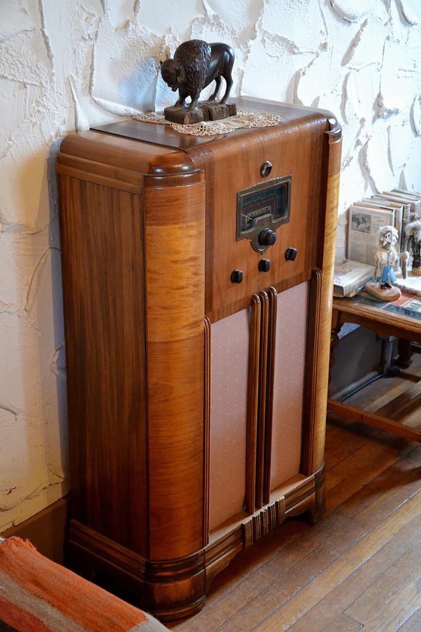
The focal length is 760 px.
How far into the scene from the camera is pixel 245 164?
187cm

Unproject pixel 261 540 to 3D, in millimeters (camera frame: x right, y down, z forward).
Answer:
(167, 742, 2512)

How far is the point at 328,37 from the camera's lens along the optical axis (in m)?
2.75

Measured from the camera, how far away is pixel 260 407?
87.6 inches

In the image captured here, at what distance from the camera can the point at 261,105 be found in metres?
2.22

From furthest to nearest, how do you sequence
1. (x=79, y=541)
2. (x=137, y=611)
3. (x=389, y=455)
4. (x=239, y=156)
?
(x=389, y=455), (x=79, y=541), (x=239, y=156), (x=137, y=611)

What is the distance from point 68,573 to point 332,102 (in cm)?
203

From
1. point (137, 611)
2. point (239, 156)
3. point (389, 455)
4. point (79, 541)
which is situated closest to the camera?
point (137, 611)

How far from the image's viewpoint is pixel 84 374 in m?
2.06

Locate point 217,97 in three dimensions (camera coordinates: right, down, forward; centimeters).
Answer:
(2, -67, 232)

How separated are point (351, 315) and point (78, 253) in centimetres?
127

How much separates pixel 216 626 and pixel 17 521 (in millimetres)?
647

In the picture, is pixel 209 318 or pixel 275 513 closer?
pixel 209 318

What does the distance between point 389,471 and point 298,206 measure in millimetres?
1268

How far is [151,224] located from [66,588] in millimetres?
796

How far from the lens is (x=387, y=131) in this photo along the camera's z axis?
3.25m

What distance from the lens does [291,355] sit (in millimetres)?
2299

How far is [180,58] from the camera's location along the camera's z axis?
1.92 meters

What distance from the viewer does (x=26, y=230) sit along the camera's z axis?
1.96 m

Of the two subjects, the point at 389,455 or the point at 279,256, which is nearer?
the point at 279,256

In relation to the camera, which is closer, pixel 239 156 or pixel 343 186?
pixel 239 156

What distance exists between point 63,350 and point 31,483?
0.41 meters

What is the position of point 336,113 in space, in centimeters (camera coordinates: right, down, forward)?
(49, -78, 293)
